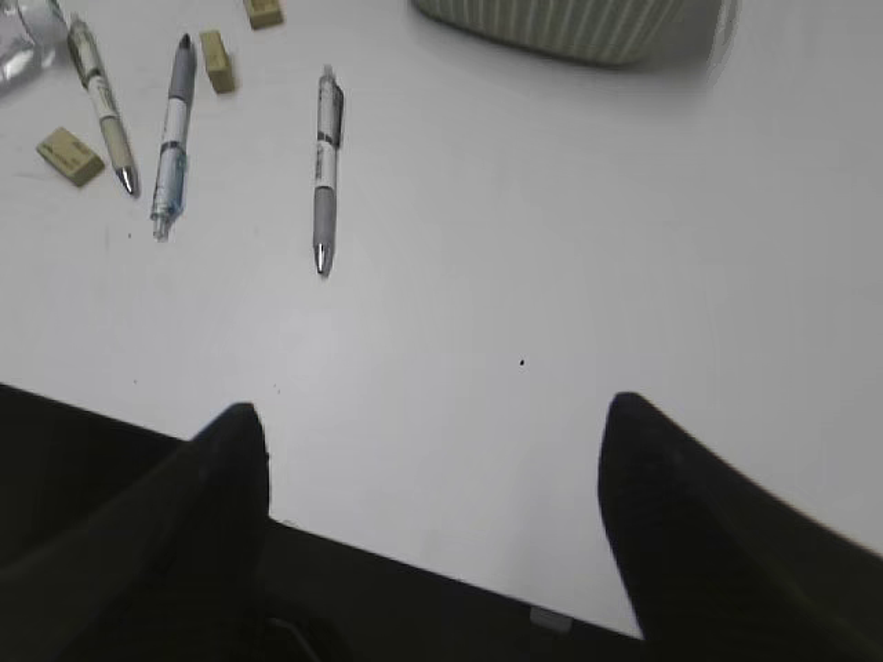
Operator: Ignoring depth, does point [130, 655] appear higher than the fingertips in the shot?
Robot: No.
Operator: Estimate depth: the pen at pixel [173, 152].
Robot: About 0.412 m.
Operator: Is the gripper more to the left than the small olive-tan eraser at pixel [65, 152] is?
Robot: No.
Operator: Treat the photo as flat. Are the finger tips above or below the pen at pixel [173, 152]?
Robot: Below.
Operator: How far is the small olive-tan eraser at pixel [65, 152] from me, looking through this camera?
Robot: About 0.404 m.
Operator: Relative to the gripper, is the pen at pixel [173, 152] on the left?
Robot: Yes.
